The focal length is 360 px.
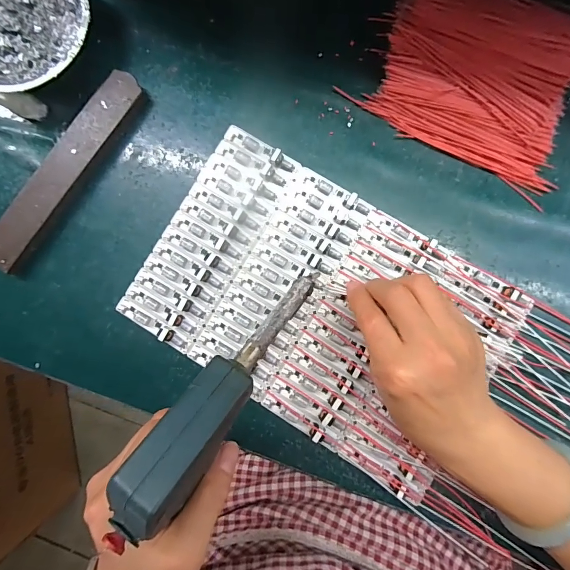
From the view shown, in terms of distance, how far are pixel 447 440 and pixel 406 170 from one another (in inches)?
8.34

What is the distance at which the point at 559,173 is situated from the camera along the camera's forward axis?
30.2cm

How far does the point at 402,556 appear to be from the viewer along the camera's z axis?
0.325 metres

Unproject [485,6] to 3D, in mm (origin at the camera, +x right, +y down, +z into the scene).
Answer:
(166, -232, 289)

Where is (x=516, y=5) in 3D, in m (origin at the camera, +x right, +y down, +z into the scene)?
(0.196, -0.238, 0.296)

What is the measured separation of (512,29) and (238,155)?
0.245 m

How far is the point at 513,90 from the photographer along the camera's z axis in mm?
282

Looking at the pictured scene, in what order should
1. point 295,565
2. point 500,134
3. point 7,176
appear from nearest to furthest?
point 295,565 < point 500,134 < point 7,176

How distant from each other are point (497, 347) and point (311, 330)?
5.80 inches

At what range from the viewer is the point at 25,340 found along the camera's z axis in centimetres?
32.6

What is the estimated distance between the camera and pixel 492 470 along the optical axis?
236 mm

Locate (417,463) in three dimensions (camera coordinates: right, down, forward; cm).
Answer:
(10.3, 13.9, 28.6)

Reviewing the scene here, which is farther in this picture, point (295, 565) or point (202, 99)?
point (202, 99)

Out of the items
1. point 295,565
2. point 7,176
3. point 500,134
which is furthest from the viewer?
point 7,176

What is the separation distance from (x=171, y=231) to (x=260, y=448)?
0.668 ft

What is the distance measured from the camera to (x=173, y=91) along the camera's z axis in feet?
1.032

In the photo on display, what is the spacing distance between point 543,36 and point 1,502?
121.6 cm

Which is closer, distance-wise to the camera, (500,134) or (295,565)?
(295,565)

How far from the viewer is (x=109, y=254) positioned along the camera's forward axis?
0.318 metres

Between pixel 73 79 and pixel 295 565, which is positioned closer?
pixel 295 565

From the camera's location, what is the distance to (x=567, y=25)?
0.291m

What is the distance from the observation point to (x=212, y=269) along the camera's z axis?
1.005 ft

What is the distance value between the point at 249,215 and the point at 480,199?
0.198 metres
